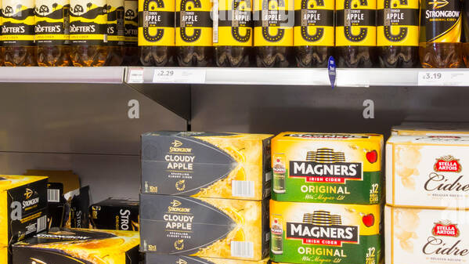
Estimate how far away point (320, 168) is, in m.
1.874
